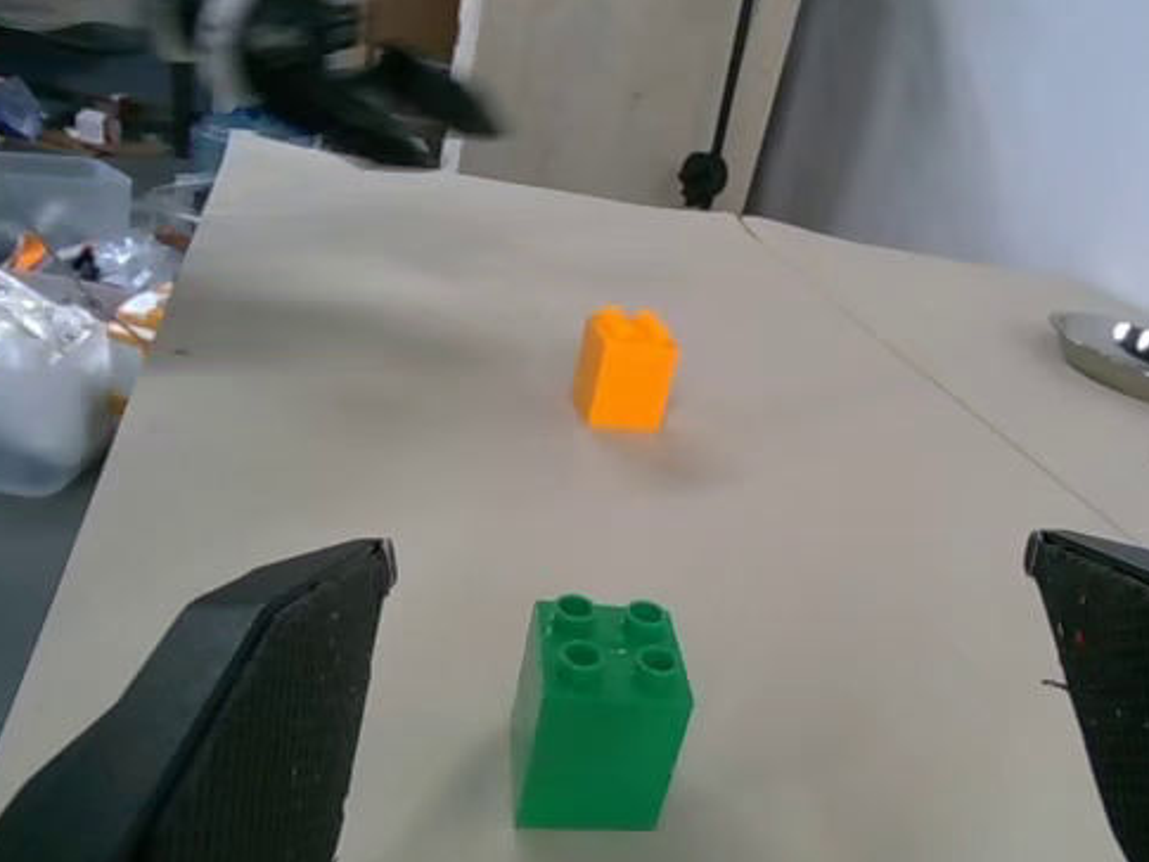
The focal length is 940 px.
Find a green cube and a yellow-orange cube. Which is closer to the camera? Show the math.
Green cube: at (605, 697), depth ≈ 18.6 cm
Yellow-orange cube: at (621, 389), depth ≈ 37.3 cm
Depths: 18.6 < 37.3
Closer to the camera: green cube
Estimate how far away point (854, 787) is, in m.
0.230
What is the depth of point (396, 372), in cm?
37.6
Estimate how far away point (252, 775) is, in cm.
6.9
